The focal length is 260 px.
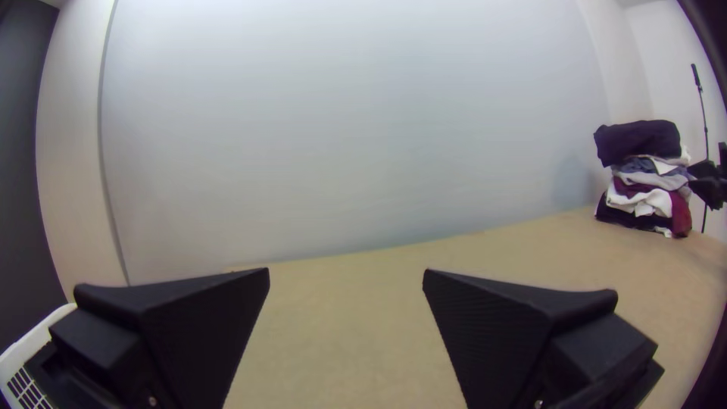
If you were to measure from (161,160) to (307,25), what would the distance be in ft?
1.526

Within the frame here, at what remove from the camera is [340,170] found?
561 mm

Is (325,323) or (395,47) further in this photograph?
(395,47)

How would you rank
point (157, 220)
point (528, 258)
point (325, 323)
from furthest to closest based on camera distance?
point (157, 220) > point (528, 258) > point (325, 323)

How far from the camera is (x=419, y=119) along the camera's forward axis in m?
0.555

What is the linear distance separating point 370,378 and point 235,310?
192mm

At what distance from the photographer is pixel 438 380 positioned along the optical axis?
190 millimetres

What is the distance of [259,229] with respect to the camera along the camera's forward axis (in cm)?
56.7

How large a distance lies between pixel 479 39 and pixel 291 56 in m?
0.493

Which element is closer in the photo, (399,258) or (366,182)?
(399,258)

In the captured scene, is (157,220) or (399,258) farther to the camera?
(157,220)

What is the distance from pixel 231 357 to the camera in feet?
0.233

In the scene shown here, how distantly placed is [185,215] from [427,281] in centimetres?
60.7

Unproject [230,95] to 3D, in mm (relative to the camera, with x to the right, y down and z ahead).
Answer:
(-254, -254, 500)

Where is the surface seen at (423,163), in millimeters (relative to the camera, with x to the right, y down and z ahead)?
(180, -105, 577)

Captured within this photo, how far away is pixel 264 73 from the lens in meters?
0.499

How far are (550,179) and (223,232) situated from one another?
93.4 cm

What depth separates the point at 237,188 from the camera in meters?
0.544

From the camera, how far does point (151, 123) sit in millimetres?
485

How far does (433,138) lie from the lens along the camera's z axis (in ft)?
1.862

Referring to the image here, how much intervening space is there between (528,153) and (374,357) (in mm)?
687

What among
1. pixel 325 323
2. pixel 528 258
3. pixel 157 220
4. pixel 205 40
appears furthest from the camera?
pixel 157 220

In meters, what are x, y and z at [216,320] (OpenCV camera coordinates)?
(-0.038, 0.032, 0.065)
